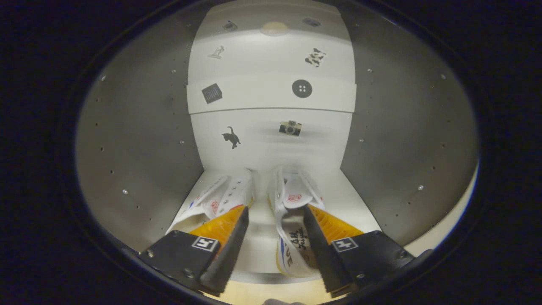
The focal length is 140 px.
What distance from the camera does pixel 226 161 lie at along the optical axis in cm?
29.9

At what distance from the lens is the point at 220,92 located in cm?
22.6

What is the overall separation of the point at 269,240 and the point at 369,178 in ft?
0.68

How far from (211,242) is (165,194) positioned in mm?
163

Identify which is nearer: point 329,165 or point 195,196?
point 195,196

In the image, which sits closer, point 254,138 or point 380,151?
point 380,151

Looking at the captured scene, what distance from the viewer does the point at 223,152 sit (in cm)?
28.8

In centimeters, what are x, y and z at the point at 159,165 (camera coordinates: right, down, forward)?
(-18.0, 2.1, 15.4)

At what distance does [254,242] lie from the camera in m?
0.14

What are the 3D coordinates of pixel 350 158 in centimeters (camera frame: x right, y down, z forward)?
(16.9, 1.2, 27.3)

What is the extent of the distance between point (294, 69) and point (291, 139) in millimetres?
165

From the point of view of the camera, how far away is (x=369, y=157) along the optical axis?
0.675ft

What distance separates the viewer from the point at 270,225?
0.17 meters

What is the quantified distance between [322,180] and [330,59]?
0.30 m

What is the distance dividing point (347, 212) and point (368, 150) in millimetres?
134

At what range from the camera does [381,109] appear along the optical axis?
0.16 meters

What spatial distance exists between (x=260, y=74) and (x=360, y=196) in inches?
13.10

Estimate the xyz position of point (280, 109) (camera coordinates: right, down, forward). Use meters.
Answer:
(0.011, -0.096, 0.248)

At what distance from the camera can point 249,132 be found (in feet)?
0.88

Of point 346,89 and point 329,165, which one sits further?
point 329,165

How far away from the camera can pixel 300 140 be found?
277mm
